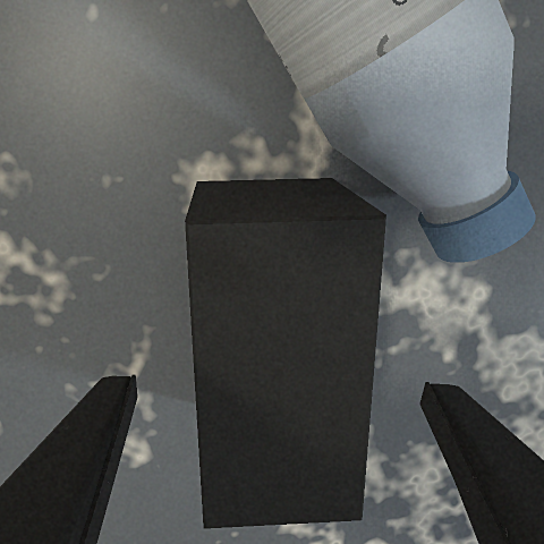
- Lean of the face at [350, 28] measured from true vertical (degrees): 58 deg
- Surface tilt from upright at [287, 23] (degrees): 29 deg
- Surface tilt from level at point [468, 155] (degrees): 23 deg
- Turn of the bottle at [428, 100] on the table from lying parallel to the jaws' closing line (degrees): 55 deg
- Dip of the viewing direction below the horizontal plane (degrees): 70 deg
